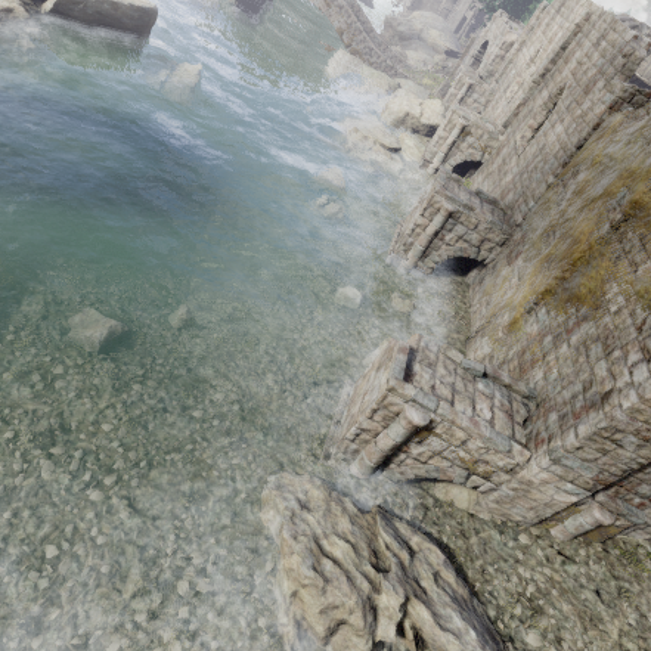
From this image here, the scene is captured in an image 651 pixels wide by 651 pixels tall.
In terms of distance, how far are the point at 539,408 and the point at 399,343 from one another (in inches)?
132

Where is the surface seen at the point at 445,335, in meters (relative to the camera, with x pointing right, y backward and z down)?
(4.07, -15.82, 0.28)

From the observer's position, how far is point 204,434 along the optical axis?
1114 cm

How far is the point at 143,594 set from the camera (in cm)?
875

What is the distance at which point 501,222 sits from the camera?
16.9 metres

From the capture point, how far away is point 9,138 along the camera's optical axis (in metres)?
16.1

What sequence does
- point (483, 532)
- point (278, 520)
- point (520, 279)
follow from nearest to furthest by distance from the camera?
point (278, 520), point (483, 532), point (520, 279)

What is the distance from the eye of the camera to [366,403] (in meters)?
10.6

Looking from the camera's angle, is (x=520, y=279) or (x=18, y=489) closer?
(x=18, y=489)

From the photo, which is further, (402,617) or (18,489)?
(18,489)

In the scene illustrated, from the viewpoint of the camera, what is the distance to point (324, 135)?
25501 millimetres

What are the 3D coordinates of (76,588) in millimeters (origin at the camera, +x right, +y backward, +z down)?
(-4014, -8552, 4191)

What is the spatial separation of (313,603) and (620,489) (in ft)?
21.4

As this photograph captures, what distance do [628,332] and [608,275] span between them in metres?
1.81

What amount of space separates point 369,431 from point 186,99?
1978 cm

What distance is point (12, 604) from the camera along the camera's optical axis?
8.18 m

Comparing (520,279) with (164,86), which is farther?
(164,86)

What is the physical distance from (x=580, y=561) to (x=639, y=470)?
2604mm

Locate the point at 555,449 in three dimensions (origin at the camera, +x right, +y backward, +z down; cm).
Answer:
(449, -922, 236)

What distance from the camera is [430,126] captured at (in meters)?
28.2

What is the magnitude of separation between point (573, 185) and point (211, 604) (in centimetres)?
1381

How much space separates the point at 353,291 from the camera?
16.1 m

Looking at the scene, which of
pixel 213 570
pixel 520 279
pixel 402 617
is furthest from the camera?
pixel 520 279
